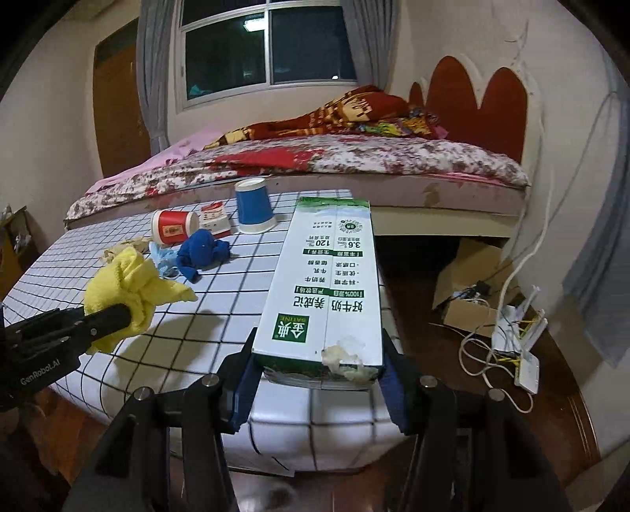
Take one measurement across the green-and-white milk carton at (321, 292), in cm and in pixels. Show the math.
True span ≈ 5.0 cm
Edges: (269, 290), (379, 295)
Span in pixels = √((379 − 269)² + (295 − 290)²) = 110 px
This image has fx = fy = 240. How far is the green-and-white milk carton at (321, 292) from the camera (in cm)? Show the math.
Distance = focal length × true span ÷ span in pixels = 240 × 5.0 ÷ 110 = 10.9 cm
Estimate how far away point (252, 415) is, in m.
0.155
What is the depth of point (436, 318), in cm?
77.5
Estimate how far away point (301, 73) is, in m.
1.516
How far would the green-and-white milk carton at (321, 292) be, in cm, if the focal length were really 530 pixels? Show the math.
Distance = focal length × true span ÷ span in pixels = 530 × 5.0 ÷ 110 = 24.1 cm
